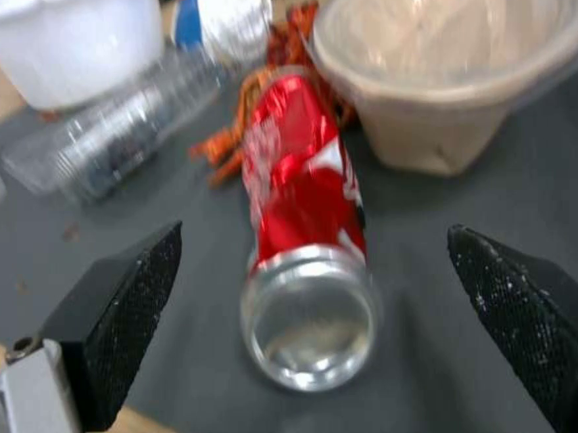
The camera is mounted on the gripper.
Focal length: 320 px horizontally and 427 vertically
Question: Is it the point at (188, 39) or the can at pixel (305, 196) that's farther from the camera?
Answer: point at (188, 39)

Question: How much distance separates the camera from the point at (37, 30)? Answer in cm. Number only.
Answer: 33.5

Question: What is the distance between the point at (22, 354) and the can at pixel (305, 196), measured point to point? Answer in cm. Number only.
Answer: 10.8

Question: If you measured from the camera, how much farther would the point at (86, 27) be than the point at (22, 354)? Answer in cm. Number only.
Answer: 28.7

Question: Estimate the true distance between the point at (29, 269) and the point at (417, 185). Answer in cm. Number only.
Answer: 29.0

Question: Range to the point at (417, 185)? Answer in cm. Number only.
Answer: 21.9

